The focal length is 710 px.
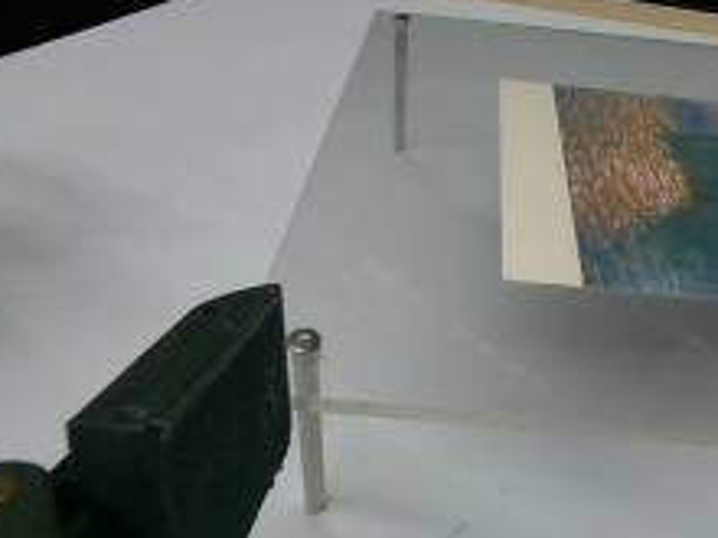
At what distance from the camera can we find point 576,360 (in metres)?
0.161

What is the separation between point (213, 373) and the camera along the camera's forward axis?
0.075m

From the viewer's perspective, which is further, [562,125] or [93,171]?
[93,171]

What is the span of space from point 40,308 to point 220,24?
0.344 meters

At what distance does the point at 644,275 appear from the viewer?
0.186 meters

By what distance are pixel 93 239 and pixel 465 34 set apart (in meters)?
0.197

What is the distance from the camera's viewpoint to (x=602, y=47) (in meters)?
0.317

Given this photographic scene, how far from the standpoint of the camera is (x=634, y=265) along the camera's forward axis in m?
0.190

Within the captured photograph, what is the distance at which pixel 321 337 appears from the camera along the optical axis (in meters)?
0.169

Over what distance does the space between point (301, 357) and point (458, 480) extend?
0.075 m

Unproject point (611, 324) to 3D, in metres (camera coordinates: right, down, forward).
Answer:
(0.063, 0.014, 0.171)

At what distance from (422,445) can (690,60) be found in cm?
22.0

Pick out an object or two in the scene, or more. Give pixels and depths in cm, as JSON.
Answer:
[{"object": "plate", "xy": [546, 418], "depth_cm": 14.8}]

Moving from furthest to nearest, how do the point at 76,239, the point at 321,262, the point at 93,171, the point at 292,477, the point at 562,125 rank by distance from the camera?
the point at 93,171 > the point at 76,239 > the point at 562,125 > the point at 292,477 > the point at 321,262

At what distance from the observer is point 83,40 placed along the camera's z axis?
0.597 meters

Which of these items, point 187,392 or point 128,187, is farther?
point 128,187

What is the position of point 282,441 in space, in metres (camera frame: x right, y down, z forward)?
(-0.010, 0.023, 0.095)

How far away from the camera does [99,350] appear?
28.9 cm
